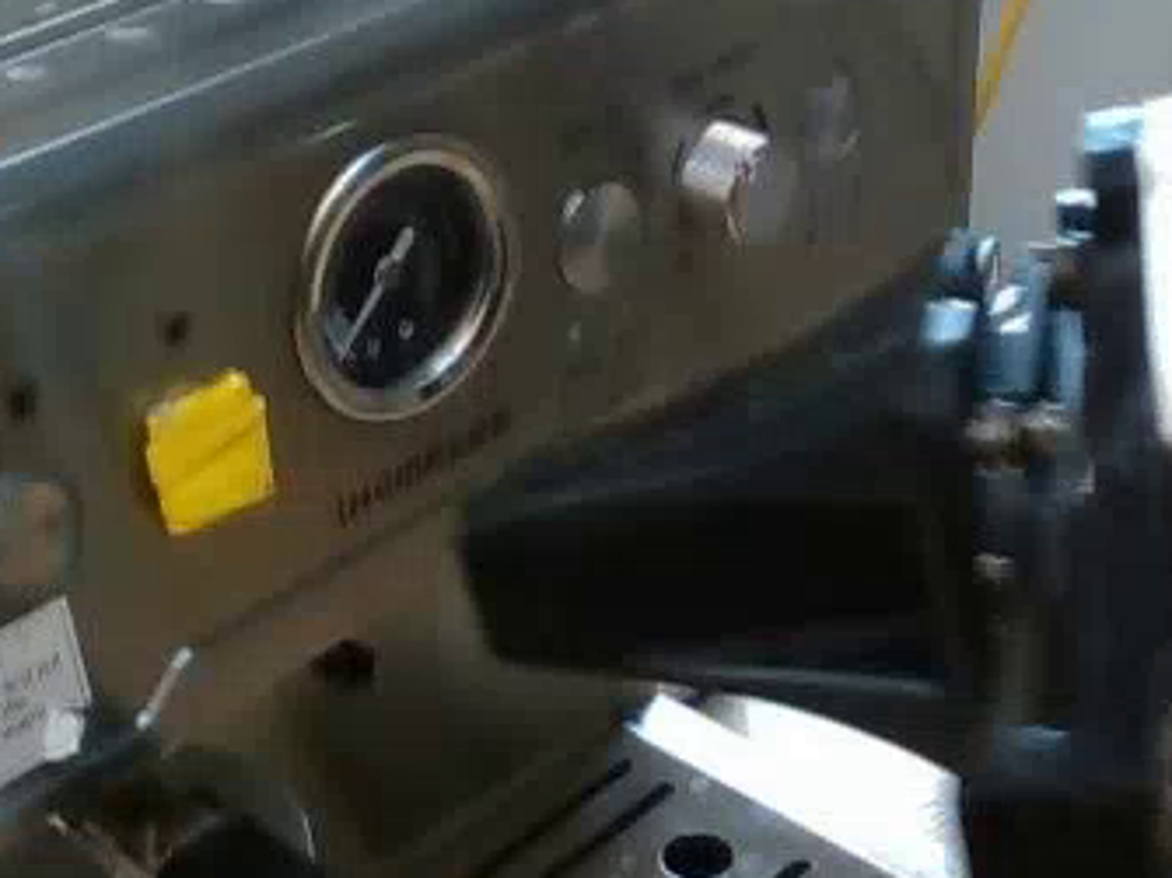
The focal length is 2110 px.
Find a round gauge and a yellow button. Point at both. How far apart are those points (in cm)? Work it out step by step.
Round gauge: at (407, 260), depth ≈ 33.3 cm
Yellow button: at (204, 432), depth ≈ 30.9 cm
Offset in the image plane ≈ 4.1 cm
Depth offset = 33.3 - 30.9 = 2.4 cm
Distance = √(offset in the image plane² + depth offset²) = √(4.1² + 2.4²) = 4.8 cm
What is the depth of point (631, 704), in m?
0.609
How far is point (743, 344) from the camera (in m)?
0.405
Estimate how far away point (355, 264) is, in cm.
32.4
